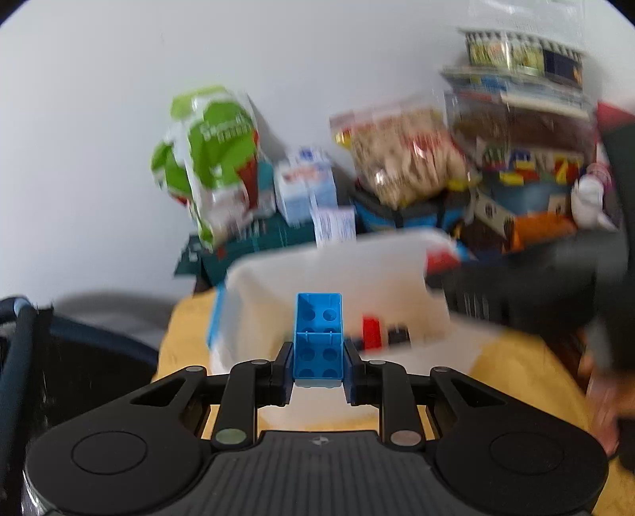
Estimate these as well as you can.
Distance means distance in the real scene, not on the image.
pixel (188, 197) to pixel (403, 78) straight line:
54 centimetres
the blue brick distance from lens:
13 centimetres
pixel of the white container:
(277, 278)
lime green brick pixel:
no lime green brick visible
estimated depth of pixel (140, 77):
44 centimetres
